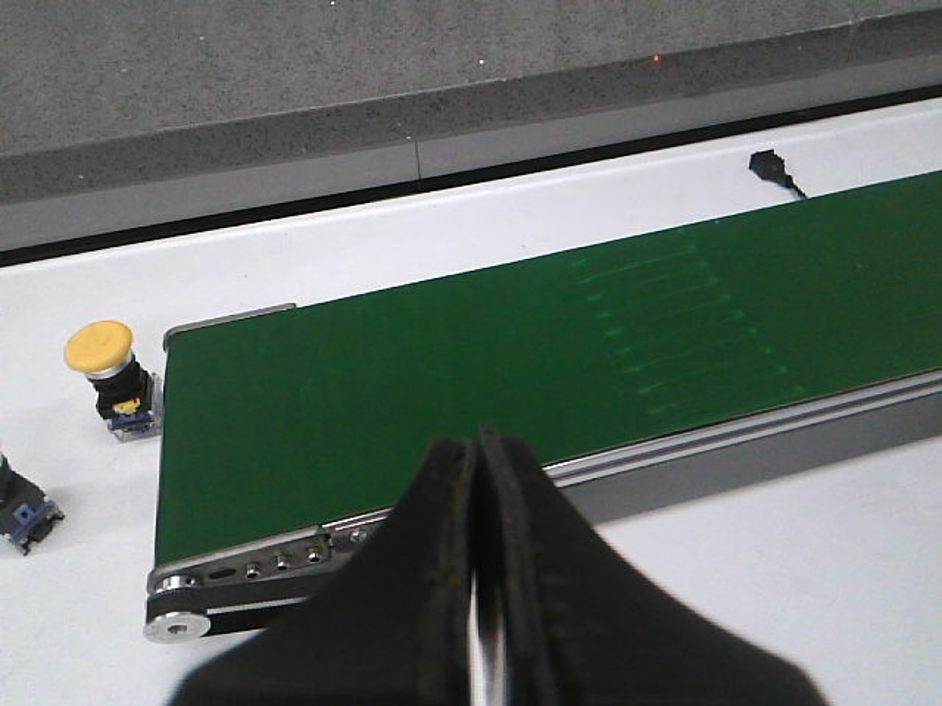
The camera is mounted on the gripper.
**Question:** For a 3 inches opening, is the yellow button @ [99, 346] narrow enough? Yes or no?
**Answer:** Yes

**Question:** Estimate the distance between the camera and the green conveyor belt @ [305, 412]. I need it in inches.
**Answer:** I'd say 15 inches.

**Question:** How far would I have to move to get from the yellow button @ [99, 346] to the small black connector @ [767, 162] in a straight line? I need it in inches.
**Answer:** About 21 inches, straight-line.

